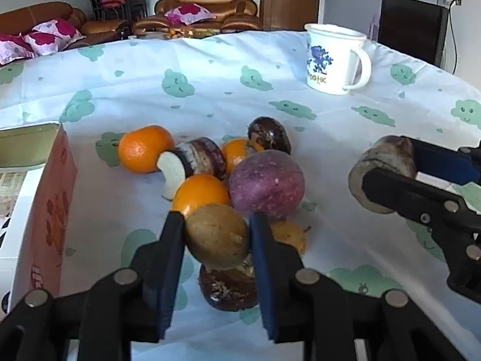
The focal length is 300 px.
[INFO] the orange at [140, 147] physical width: 5 centimetres.
[INFO] the white mug at [335, 54] distance from viewpoint: 40 centimetres.
[INFO] larger camera distance the orange at [140, 147] or the brown fruit at [215, 230]: The orange.
